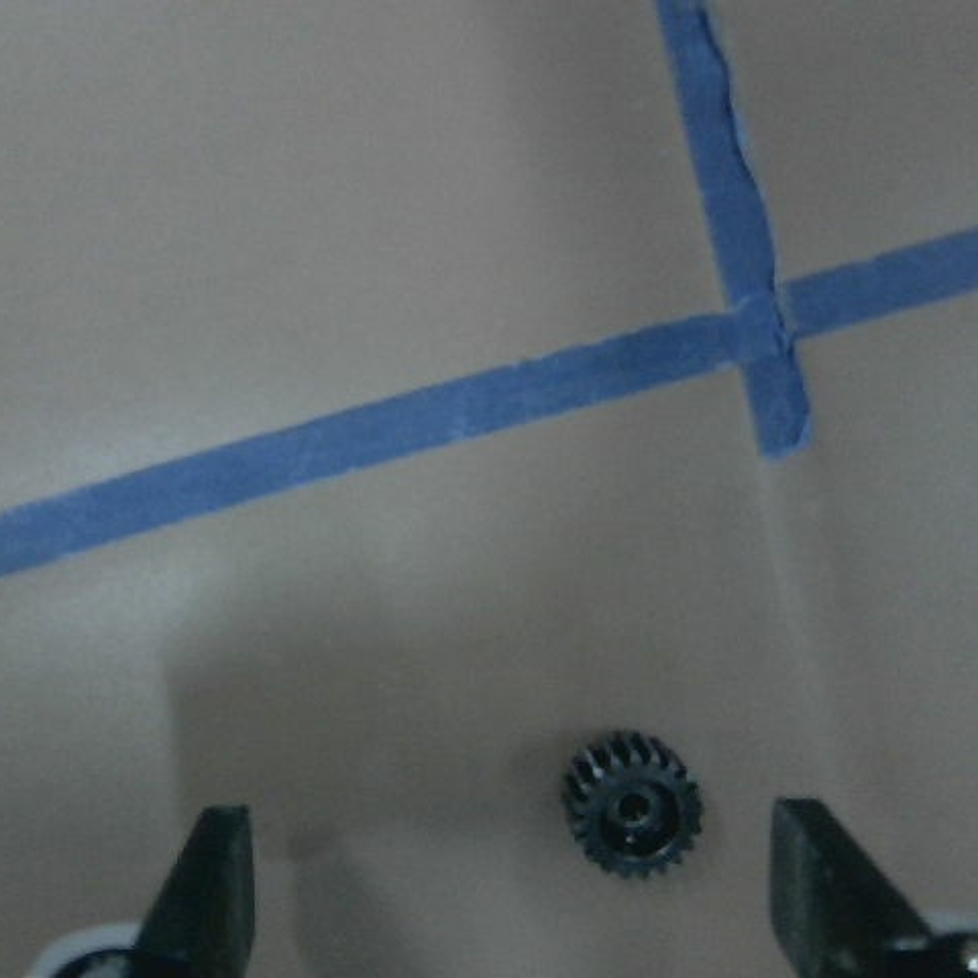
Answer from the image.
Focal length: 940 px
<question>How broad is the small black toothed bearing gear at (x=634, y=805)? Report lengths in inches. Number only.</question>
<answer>0.8</answer>
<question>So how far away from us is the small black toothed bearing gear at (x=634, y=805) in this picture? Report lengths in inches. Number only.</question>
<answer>6.3</answer>
